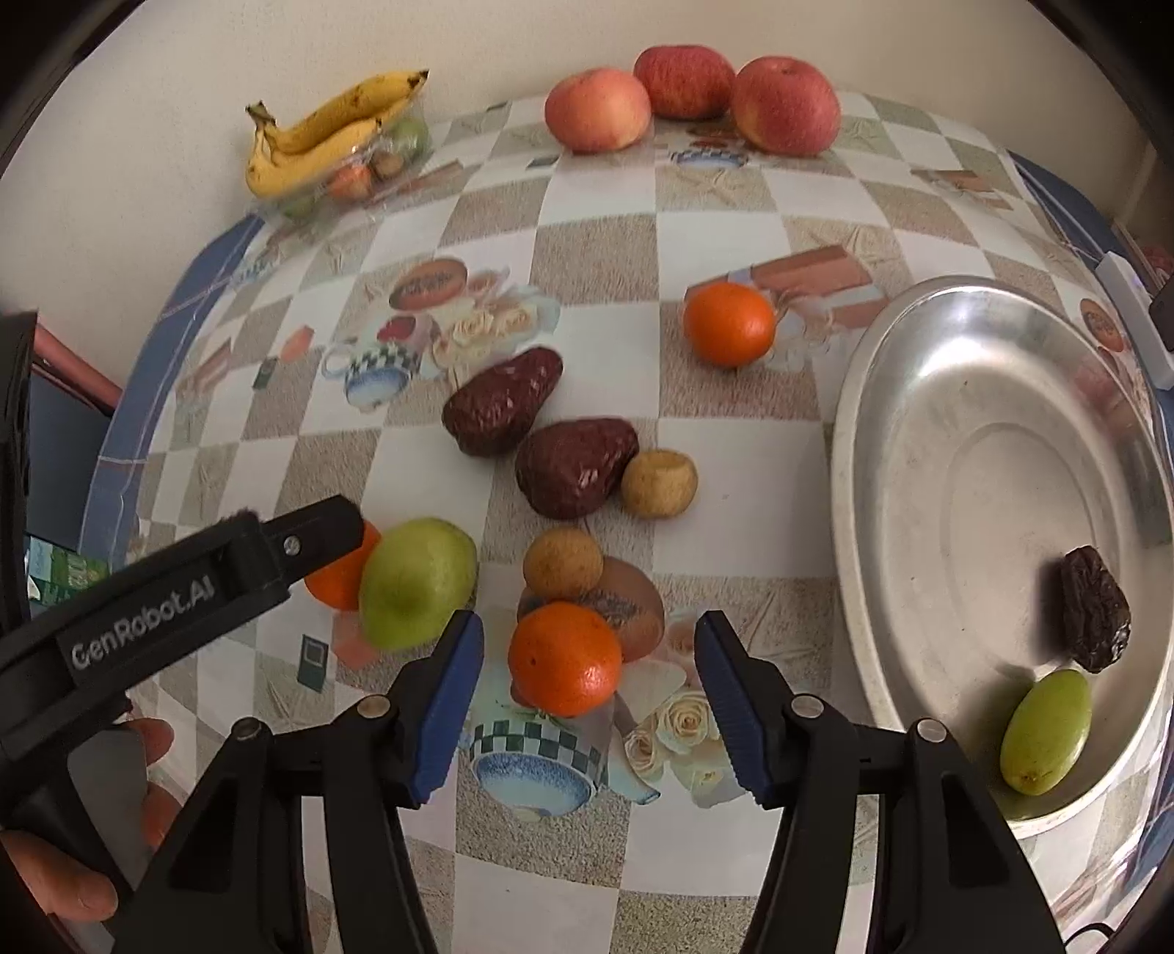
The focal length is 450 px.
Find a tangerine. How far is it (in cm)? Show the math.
Location: (564, 650)
Endpoints: (510, 646), (620, 673)
Span in the image = √((620 - 510)² + (673 - 646)²) = 113 px
True span ≈ 3.4 cm
Depth = focal length × true span / span in the image = 450 × 3.4 / 113 = 13.5 cm
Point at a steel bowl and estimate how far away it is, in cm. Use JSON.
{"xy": [952, 369], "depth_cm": 14.4}
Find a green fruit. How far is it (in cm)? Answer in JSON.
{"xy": [422, 571], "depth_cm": 13.7}
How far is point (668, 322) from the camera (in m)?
0.183
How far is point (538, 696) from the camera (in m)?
0.126
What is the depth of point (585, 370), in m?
0.185
